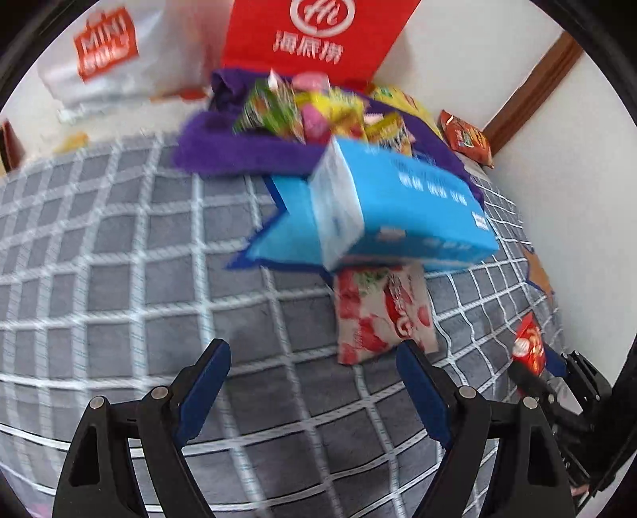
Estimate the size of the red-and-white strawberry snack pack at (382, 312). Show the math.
Real size ≈ 5.6 cm
Endpoints: (375, 266), (388, 351)
Apparent size = √((388 − 375)² + (351 − 266)²) = 86 px
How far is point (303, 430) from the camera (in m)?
0.113
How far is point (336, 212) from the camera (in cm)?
15.4
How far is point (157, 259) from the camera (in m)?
0.131
